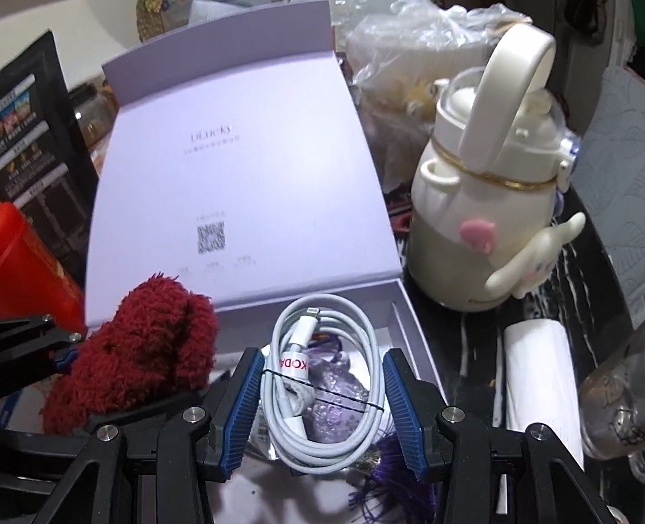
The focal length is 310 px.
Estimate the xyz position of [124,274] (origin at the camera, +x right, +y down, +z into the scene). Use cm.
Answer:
(-13.8, 0.8, 18.1)

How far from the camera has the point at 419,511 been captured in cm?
12.2

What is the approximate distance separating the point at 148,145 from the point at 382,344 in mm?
243

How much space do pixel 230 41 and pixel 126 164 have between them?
0.466 ft

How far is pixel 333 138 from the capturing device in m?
0.204

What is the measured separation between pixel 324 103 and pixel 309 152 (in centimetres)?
5.1

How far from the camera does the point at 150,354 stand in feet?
0.331

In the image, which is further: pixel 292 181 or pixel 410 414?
pixel 292 181

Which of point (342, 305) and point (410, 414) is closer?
point (410, 414)

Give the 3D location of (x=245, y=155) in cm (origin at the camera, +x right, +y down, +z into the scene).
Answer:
(-5.4, -7.6, 20.3)

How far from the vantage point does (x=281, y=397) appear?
0.112 m

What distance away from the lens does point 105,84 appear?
0.320 metres

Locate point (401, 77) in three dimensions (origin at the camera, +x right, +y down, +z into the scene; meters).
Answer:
(0.064, -0.152, 0.212)

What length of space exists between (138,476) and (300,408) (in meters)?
0.069

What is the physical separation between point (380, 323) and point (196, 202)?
0.150 m

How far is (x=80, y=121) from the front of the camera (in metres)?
0.285

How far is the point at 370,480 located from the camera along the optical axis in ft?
0.477

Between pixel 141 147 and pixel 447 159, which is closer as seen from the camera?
pixel 447 159

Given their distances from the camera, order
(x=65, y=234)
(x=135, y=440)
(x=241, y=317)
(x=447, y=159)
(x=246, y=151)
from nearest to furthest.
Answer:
(x=135, y=440), (x=447, y=159), (x=241, y=317), (x=246, y=151), (x=65, y=234)

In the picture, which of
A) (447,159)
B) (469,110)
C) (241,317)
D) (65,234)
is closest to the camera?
(469,110)

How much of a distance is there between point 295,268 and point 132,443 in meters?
0.130

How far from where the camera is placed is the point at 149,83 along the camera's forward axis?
22.5cm

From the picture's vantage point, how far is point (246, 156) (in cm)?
20.2
